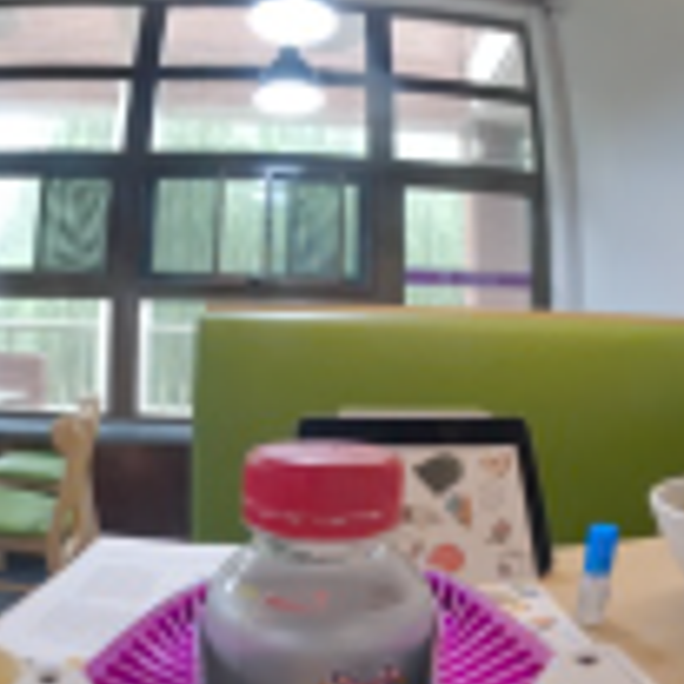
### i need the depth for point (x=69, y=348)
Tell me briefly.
Depth: 2.79 m.

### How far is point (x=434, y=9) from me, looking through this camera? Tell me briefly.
Roughly 3.13 m from the viewpoint.

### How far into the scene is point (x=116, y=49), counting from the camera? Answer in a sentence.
I'd estimate 2.84 m.

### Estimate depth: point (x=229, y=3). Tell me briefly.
Approximately 2.97 m.

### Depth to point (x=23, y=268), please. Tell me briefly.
2.72 m or so.

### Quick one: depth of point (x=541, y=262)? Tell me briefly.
Close to 3.14 m.

